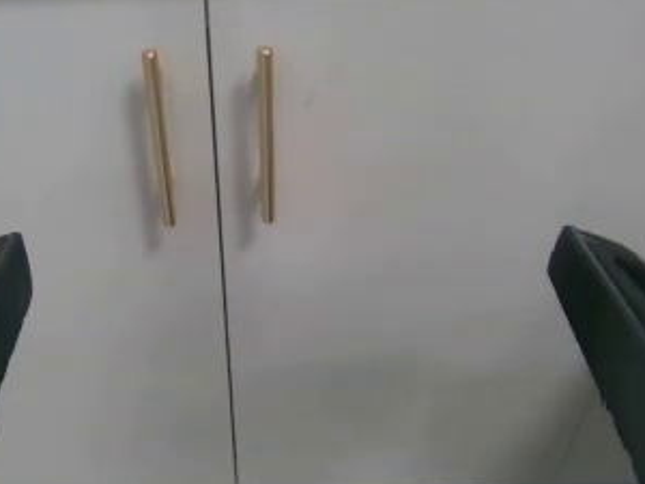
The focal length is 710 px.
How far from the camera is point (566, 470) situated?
931 mm

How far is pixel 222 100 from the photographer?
54.9 cm

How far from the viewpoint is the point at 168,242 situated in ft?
2.061

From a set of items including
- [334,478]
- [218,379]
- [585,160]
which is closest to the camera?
[585,160]

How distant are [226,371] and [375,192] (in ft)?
0.872

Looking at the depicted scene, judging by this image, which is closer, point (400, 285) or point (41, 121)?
point (41, 121)

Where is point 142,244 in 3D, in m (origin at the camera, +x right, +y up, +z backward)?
(-0.163, -0.002, -0.626)

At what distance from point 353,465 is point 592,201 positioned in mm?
442

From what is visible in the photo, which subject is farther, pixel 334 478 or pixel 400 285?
pixel 334 478

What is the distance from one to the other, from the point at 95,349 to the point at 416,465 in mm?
442

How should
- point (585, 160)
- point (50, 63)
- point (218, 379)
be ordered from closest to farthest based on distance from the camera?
1. point (50, 63)
2. point (585, 160)
3. point (218, 379)

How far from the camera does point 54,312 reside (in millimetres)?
662

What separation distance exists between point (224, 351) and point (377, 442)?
25.2 cm

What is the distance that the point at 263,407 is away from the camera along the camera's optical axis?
2.610 ft

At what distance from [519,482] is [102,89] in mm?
747

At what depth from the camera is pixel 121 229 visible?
24.09 inches

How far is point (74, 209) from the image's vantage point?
592mm

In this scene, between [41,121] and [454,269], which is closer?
[41,121]

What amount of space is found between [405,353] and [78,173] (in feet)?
1.280

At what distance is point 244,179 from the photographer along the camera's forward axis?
598 mm

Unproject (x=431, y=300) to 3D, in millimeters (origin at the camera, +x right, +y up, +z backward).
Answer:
(107, -59, -715)

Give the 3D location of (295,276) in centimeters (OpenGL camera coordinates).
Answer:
(-2.7, -3.4, -67.3)

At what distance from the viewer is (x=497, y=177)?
24.75 inches
